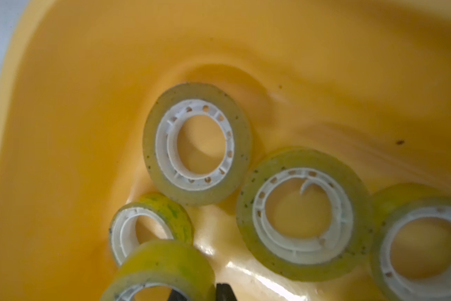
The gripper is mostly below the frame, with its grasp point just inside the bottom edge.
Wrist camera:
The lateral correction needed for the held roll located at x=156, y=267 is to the left.
